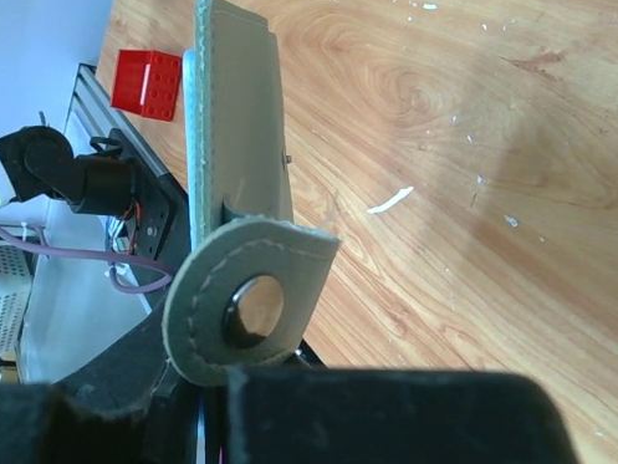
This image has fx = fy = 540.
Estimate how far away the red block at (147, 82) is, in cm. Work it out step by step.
Real size ≈ 6.1 cm
Edge pixels: (141, 115), (153, 51)
Size in the image = √((153 - 141)² + (115 - 51)²) = 65 px
Depth = focal length × real size / size in the image = 540 × 6.1 / 65 = 50.7 cm
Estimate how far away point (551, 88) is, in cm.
22.9
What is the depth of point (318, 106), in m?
0.354
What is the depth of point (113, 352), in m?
0.090
